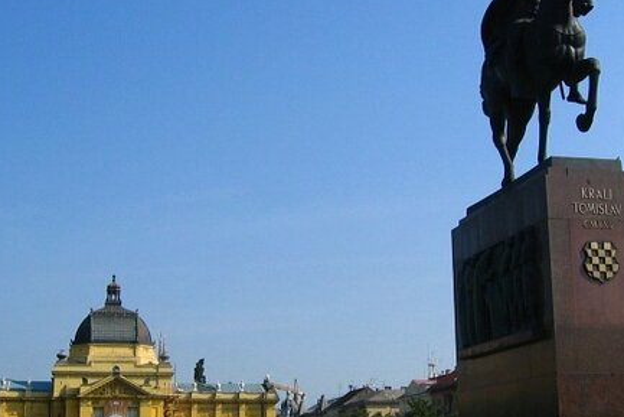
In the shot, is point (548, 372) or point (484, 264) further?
point (484, 264)

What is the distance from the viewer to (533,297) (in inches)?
607

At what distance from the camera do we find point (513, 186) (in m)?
16.7

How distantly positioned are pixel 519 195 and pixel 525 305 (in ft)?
5.93

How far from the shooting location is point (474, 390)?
17.8 m

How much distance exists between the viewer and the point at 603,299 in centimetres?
1499

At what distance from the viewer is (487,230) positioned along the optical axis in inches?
691

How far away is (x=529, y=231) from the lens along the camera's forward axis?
1573 cm

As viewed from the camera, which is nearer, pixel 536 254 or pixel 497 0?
pixel 536 254

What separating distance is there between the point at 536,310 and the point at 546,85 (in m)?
4.16

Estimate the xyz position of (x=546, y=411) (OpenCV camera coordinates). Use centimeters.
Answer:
(334, 289, 1475)

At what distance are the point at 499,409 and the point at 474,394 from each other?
130 cm

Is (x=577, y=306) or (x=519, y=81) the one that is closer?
(x=577, y=306)

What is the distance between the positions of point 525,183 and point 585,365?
3.06 m

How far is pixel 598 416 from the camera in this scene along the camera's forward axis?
1449 cm

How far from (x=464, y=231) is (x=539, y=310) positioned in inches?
144

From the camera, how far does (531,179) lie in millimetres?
15957

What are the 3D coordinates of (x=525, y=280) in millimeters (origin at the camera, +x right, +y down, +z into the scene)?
(3219, 1087, 15653)

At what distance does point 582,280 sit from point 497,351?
2.27m

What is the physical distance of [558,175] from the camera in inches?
607

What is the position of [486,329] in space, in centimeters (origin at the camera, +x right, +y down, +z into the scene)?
(292, 202, 1738)
